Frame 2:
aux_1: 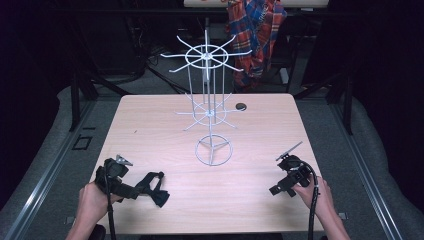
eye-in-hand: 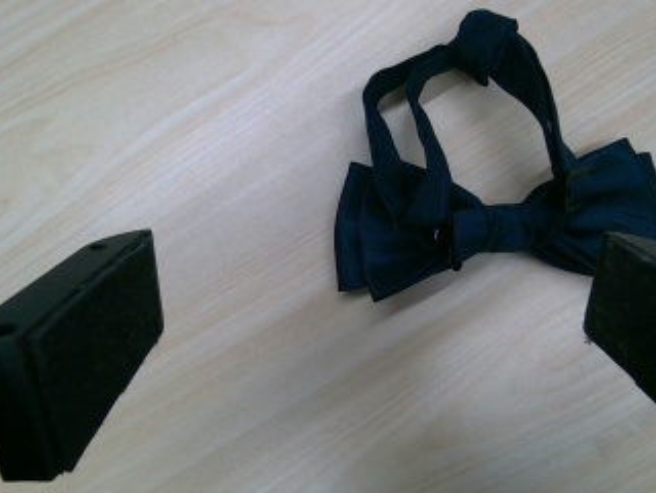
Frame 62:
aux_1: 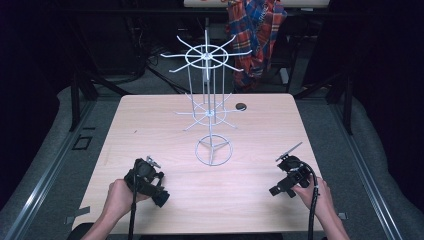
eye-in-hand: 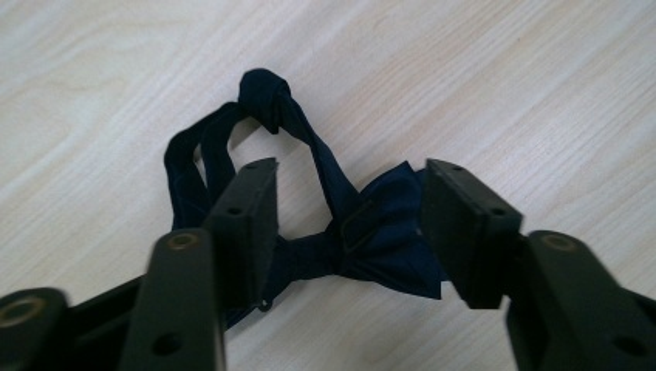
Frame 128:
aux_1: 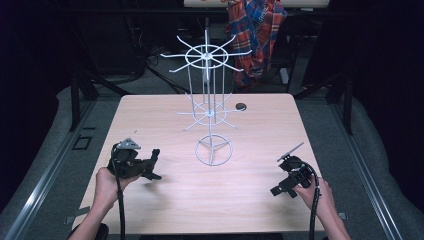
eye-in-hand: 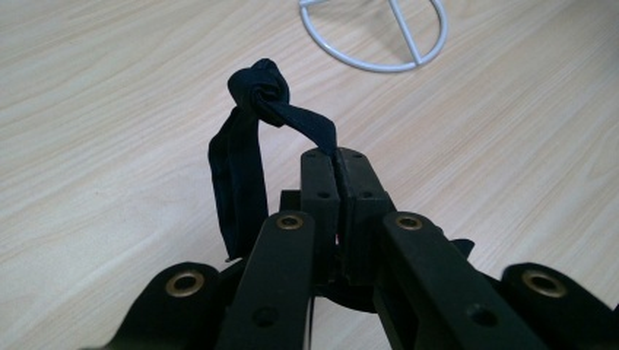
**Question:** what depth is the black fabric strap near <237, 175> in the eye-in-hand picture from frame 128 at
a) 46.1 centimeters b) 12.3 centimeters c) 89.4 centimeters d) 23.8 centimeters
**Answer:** b

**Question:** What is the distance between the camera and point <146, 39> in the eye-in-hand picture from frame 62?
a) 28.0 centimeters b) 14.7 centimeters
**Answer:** b

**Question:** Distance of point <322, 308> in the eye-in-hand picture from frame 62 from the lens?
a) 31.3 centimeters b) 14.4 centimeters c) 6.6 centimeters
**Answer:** b

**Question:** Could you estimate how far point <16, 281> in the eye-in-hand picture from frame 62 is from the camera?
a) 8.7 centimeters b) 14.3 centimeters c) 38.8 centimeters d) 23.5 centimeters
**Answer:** b

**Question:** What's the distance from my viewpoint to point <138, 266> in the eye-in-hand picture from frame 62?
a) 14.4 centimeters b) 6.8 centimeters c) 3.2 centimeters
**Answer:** a

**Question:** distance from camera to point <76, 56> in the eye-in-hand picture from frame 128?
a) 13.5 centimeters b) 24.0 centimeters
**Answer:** b

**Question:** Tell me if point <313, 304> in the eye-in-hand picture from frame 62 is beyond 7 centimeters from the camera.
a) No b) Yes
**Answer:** b

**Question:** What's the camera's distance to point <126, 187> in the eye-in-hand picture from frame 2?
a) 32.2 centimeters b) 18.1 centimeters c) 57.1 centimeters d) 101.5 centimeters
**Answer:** b

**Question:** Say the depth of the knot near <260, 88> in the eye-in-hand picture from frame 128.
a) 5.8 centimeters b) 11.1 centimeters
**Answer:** b

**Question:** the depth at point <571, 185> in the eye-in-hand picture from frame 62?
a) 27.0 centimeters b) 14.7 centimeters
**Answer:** b

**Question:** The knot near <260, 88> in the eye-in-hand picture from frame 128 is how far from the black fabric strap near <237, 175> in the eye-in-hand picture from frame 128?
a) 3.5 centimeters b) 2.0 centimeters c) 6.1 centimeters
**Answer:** a

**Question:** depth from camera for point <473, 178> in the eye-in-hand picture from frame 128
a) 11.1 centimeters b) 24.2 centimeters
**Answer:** b

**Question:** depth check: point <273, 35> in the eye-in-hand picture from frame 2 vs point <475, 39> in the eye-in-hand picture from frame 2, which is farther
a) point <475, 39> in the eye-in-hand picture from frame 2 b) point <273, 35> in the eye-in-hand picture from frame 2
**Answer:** b

